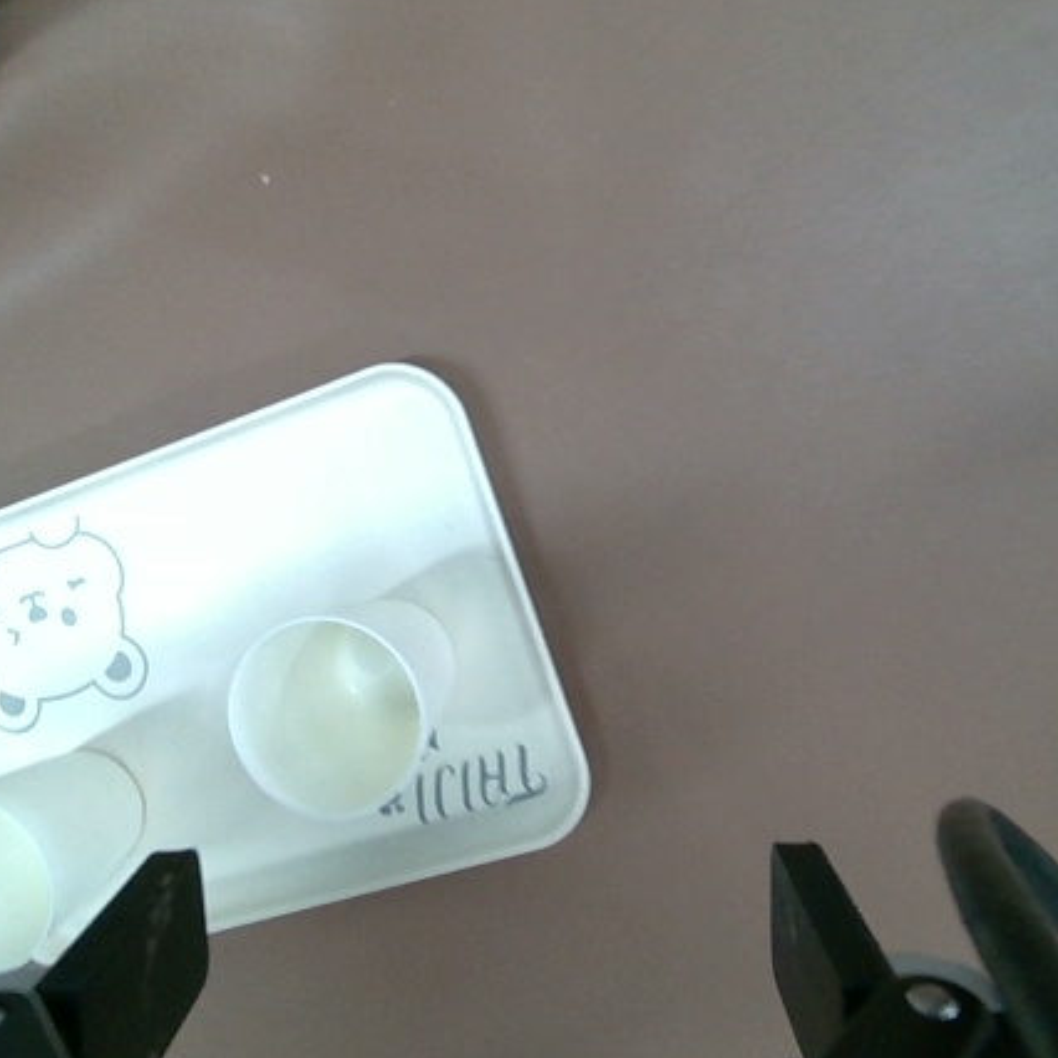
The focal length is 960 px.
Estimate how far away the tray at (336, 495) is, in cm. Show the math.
Real size: about 22.3 cm
Edge pixels: (151, 453), (319, 902)
Apparent size = sqrt((319 - 151)^2 + (902 - 453)^2) = 479 px
Distance = focal length * real size / apparent size = 960 * 22.3 / 479 = 44.7 cm
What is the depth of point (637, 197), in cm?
39.5
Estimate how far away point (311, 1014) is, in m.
0.458
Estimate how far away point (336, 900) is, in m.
0.446
